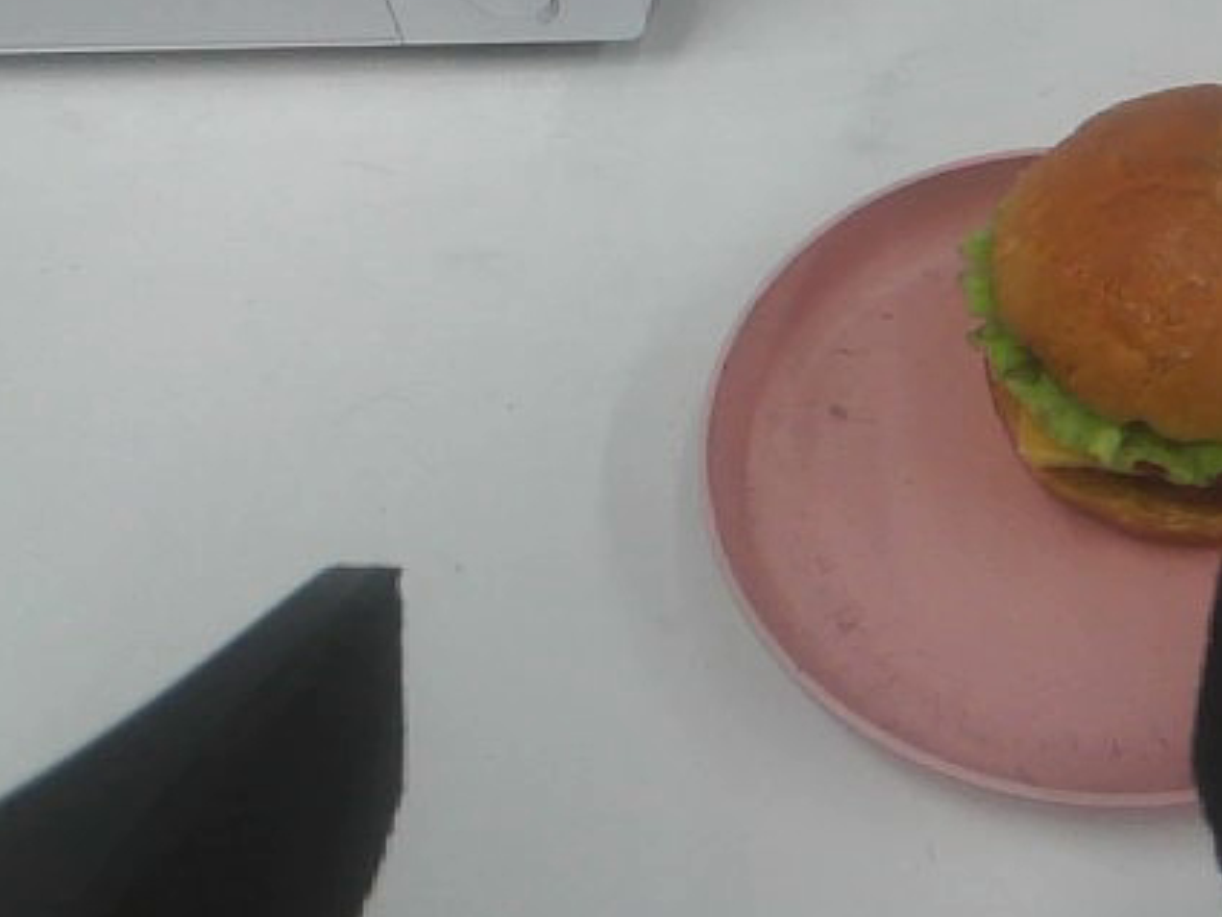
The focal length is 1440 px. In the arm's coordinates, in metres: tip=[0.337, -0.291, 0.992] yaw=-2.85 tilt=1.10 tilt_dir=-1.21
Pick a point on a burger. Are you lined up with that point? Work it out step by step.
Burger: pixel (1209, 309)
Going straight down, the gripper lands: below the image
Gap right in the image ≈ 0.079 m
Gap up in the image ≈ 0.157 m
Image right, in the arm's axes = (cos(yaw), sin(yaw)) = (cos(-2.85), sin(-2.85)) = (-0.958, -0.287)
Image up, in the arm's axes = (-sin(yaw), cos(yaw)) = (0.287, -0.958)
Move = gap right × image right + gap up × image up = 0.079 × (-0.958, -0.287) + 0.157 × (0.287, -0.958) = (-0.031, -0.173) m
New position = tip + move = (0.337, -0.291) + (-0.031, -0.173) = (0.306, -0.464) m
Length of the move = √((-0.031)² + (-0.173)²) = 0.176 m
Lined up (within 0.02 m)? 0.176 ≥ 0.02, so no
